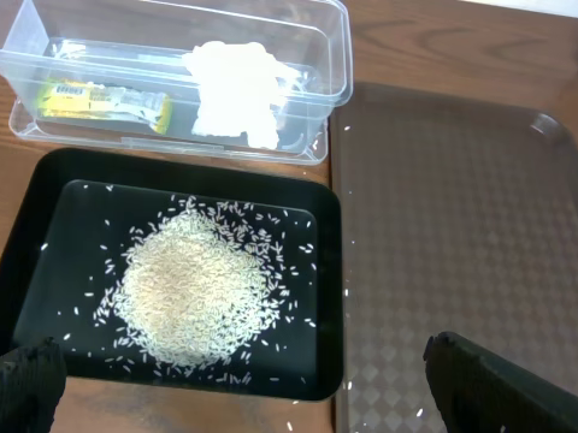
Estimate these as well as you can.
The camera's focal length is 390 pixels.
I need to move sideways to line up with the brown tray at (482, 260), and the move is 0.241 m right.
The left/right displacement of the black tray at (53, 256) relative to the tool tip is 0.165 m left.
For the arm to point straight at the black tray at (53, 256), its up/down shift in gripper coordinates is 0.109 m down.
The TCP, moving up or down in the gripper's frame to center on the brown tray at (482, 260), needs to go 0.139 m down.
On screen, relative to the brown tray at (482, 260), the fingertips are lower.
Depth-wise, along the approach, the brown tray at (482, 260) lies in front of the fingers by 0.261 m.
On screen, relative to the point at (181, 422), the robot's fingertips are higher.
